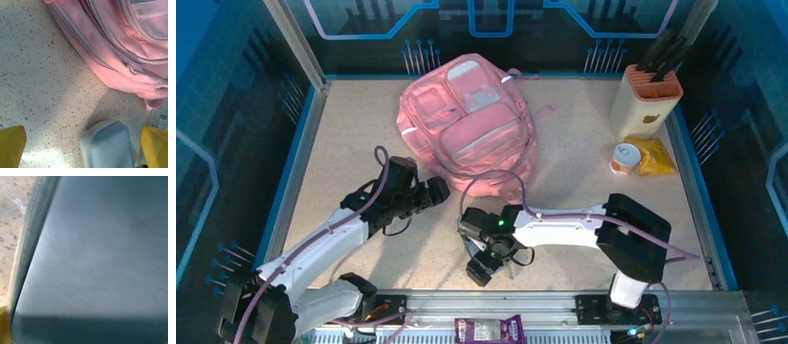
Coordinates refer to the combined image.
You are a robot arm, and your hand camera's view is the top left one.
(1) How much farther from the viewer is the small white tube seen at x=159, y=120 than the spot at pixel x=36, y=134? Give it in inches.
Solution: Approximately 5.5 inches
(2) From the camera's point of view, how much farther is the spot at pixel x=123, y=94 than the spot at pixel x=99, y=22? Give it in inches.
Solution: Approximately 3.7 inches
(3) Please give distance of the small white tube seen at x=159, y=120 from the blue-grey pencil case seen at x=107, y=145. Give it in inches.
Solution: Approximately 7.6 inches
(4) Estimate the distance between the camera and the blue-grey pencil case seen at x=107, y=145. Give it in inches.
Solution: Approximately 7.2 inches
